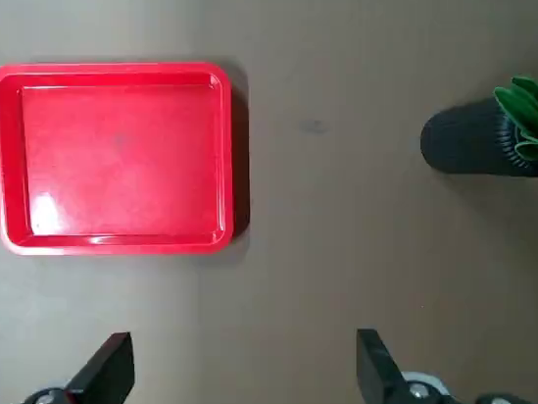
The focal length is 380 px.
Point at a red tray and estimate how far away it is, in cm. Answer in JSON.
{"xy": [112, 152], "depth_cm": 55.3}
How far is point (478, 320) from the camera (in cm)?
59.2
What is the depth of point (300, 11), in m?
0.540
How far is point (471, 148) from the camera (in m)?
0.432
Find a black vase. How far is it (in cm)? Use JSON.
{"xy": [466, 139], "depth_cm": 43.8}
